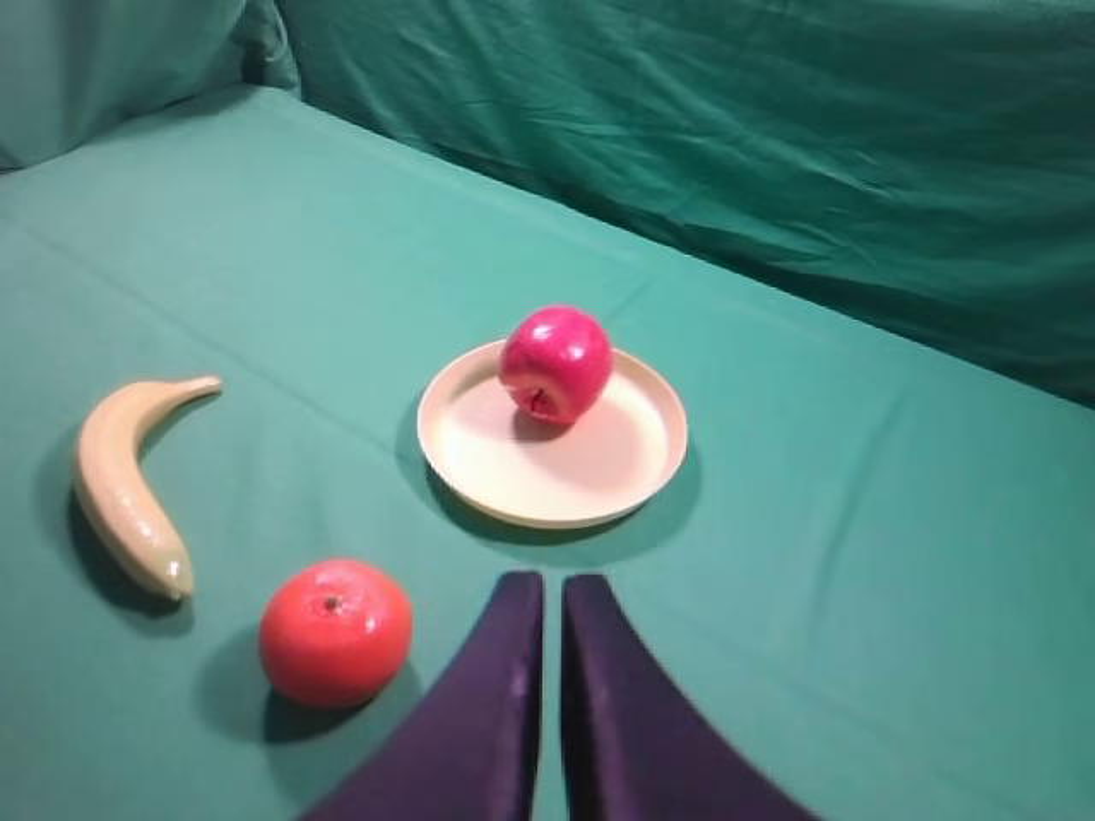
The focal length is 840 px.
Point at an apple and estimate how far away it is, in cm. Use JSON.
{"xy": [556, 363], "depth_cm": 51.2}
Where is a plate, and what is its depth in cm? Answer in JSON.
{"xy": [599, 472], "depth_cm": 53.5}
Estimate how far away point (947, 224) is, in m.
0.620
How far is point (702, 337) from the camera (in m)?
0.652
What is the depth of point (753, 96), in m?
0.640
